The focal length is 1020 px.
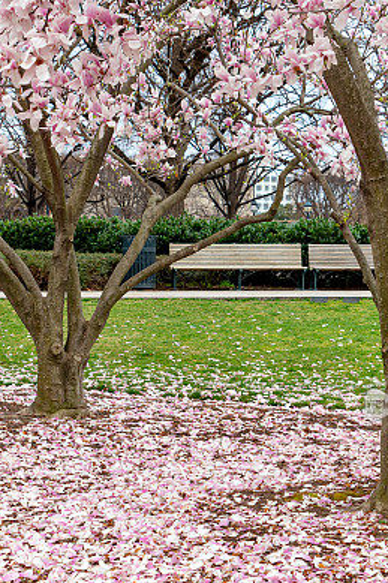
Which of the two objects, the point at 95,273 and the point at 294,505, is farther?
the point at 95,273

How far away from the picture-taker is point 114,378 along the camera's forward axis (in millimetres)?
9888

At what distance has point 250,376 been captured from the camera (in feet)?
33.0

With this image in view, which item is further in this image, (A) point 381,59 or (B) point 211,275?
(B) point 211,275

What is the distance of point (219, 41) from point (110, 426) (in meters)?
2.79

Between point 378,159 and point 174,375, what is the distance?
5.38 m

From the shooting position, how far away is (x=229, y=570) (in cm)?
444

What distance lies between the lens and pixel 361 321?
1419 cm

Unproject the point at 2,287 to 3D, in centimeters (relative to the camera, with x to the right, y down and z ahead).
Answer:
(-142, -3, 763)

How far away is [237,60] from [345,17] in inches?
159

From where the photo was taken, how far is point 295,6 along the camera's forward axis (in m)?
4.95

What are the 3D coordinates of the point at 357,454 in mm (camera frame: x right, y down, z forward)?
(1065, 1062, 6602)

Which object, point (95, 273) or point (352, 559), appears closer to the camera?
point (352, 559)

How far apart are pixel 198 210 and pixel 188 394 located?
35.5 metres

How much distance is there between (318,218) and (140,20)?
1403cm

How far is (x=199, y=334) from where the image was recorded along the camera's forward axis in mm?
12877

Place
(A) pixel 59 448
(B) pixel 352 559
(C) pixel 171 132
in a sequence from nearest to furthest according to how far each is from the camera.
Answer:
1. (B) pixel 352 559
2. (A) pixel 59 448
3. (C) pixel 171 132

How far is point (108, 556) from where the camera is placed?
4.67 m

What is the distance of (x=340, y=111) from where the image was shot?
509 centimetres

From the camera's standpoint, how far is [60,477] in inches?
238

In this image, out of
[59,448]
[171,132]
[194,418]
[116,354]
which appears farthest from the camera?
[116,354]

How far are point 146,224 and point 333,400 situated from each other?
2229 mm

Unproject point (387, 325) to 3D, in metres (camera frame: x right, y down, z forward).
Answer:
(0.97, 0.17, 5.16)
